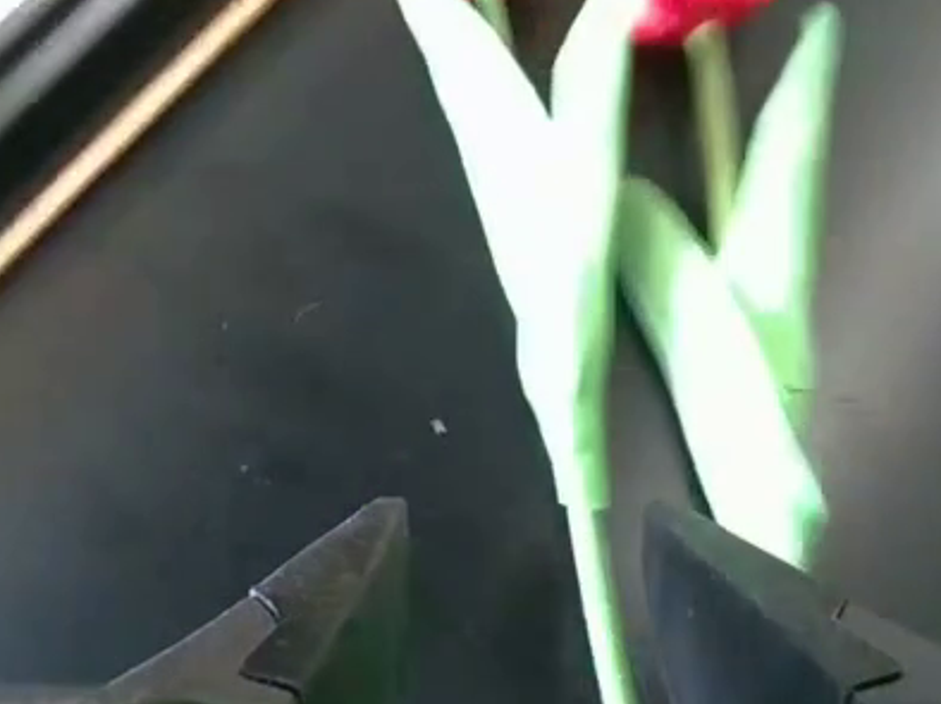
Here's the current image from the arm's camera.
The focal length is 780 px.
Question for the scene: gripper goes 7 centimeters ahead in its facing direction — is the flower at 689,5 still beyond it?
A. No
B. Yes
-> A. No
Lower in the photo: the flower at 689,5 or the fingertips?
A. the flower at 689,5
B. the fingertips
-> B. the fingertips
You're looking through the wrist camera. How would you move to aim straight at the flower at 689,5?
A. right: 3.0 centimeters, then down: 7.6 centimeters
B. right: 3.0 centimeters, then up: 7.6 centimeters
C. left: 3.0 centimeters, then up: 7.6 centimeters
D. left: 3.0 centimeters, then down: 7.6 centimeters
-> B. right: 3.0 centimeters, then up: 7.6 centimeters
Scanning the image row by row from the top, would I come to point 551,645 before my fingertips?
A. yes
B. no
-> B. no
